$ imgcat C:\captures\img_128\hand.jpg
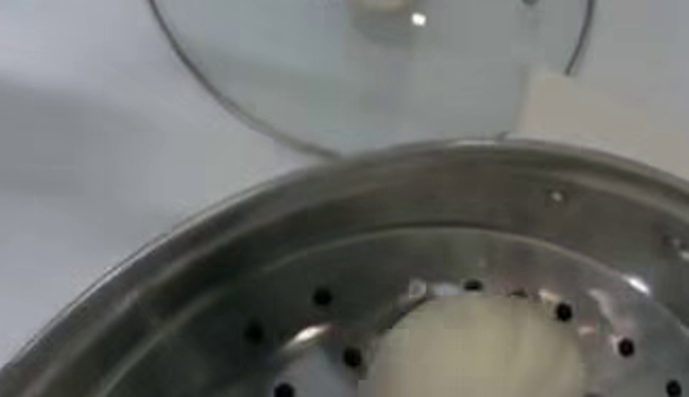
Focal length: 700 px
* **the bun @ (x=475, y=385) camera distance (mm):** 219
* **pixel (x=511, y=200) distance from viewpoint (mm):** 231
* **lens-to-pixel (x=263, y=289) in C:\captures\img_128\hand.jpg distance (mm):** 229
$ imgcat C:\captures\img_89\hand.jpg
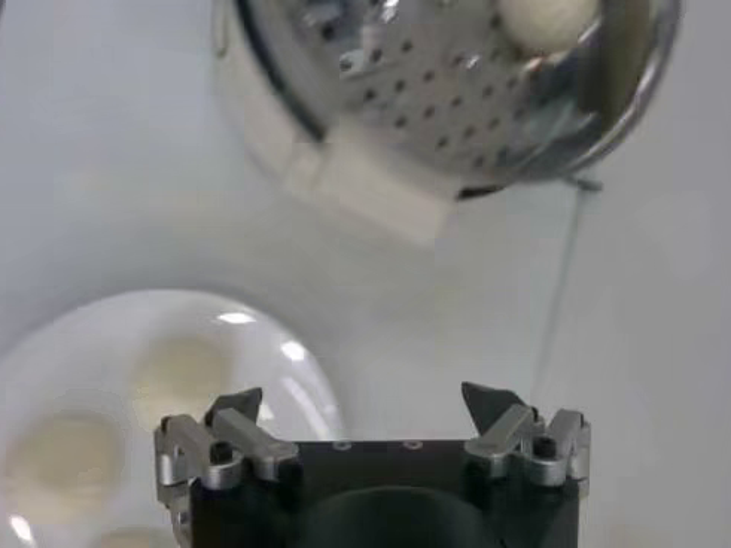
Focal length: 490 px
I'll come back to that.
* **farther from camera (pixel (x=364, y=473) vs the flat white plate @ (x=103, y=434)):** flat white plate @ (x=103, y=434)
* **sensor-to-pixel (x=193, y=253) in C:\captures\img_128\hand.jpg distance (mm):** 212
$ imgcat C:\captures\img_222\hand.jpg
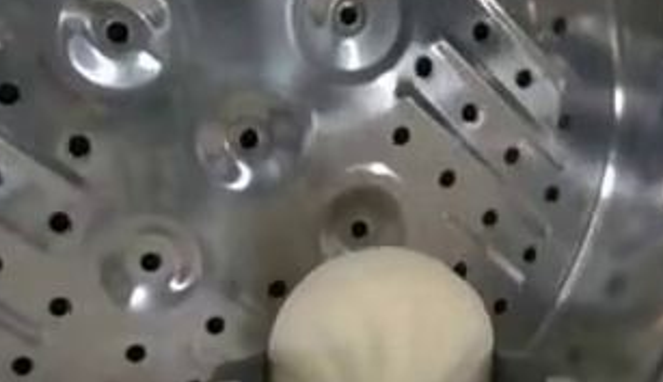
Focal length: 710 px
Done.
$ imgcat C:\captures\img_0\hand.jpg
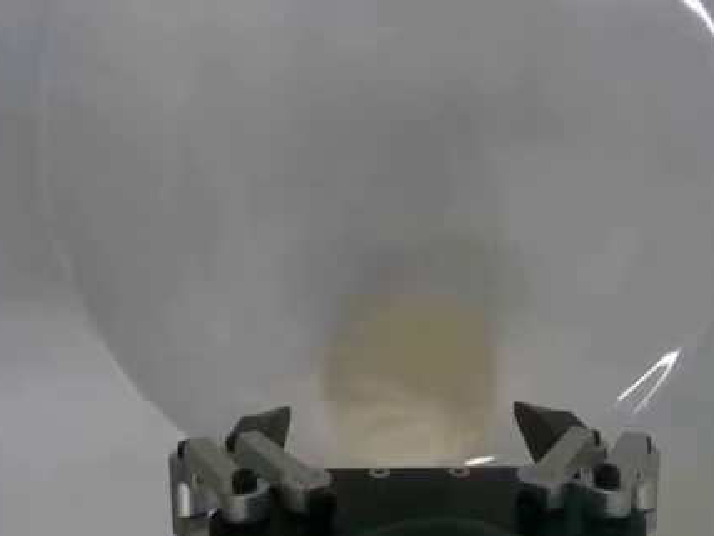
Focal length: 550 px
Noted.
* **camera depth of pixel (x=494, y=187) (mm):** 258
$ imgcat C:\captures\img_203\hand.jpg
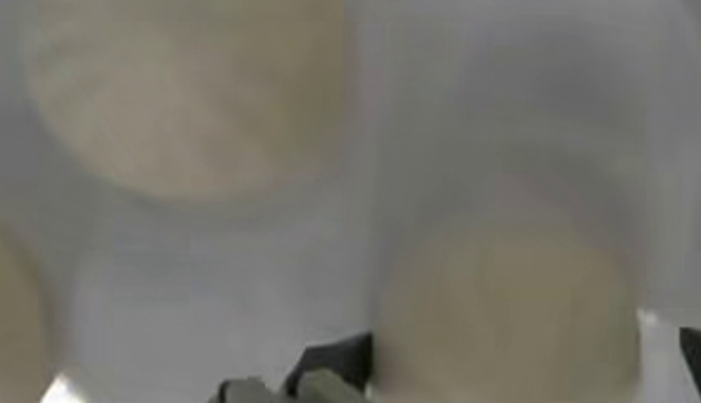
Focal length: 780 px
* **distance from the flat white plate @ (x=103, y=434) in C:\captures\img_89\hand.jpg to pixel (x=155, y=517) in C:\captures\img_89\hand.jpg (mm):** 87
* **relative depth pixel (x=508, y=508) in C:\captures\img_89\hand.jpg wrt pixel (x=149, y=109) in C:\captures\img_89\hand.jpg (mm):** -270
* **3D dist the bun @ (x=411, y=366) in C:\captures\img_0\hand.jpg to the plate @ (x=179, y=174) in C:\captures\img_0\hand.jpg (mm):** 135
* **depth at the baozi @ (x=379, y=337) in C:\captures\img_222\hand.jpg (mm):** 220
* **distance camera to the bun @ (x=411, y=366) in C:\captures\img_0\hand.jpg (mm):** 263
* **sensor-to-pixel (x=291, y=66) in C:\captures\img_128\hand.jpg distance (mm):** 424
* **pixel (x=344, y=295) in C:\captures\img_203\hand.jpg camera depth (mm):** 230
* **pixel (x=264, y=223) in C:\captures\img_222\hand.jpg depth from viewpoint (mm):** 242
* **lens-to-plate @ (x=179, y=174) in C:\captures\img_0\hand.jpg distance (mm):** 232
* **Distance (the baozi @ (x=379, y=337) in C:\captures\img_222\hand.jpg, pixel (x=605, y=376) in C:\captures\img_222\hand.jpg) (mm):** 101
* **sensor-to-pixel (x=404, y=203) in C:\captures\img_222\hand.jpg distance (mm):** 255
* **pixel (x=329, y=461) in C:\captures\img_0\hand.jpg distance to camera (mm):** 262
